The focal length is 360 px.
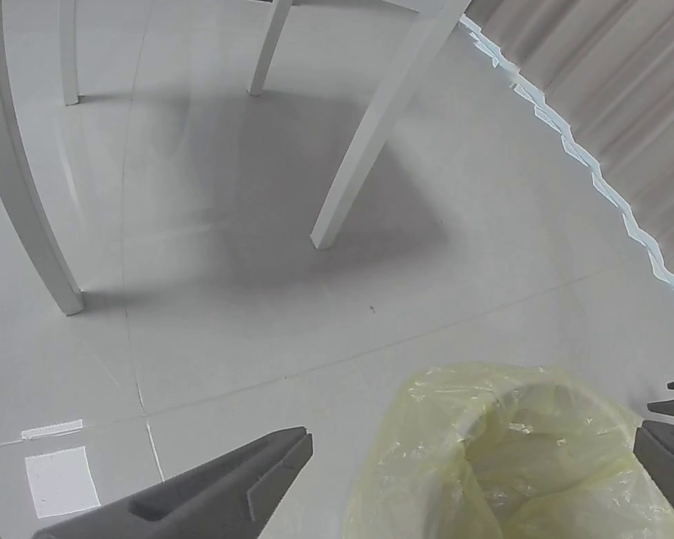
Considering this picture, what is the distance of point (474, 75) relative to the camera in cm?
119.9

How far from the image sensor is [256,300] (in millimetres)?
469

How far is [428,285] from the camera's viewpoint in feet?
1.847

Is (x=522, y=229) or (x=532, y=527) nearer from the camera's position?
(x=532, y=527)

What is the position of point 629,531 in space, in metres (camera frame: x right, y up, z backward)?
(0.219, -0.230, -0.185)

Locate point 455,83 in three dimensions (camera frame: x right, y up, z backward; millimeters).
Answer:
(372, 643, -1078)

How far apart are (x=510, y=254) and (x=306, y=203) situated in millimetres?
424

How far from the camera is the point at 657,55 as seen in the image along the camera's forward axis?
0.796m

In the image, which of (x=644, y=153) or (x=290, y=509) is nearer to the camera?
(x=290, y=509)

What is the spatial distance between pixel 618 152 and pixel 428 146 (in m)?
0.912

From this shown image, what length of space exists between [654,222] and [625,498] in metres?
1.233

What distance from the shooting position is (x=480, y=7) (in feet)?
4.984

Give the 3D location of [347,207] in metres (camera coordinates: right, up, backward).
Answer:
(0.012, 0.080, -0.470)

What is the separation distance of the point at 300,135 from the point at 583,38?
137.3 cm

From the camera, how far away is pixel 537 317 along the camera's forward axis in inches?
23.61

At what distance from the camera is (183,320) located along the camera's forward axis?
42.8 cm

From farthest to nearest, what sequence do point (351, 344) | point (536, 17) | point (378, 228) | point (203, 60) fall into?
1. point (536, 17)
2. point (203, 60)
3. point (378, 228)
4. point (351, 344)

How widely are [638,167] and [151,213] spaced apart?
1.470m

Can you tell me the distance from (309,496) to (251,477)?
1.128 ft

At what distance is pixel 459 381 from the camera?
0.724 feet

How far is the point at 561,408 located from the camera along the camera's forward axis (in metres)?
0.235

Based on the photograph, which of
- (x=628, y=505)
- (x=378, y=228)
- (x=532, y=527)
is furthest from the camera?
(x=378, y=228)

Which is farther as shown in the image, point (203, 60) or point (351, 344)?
point (203, 60)
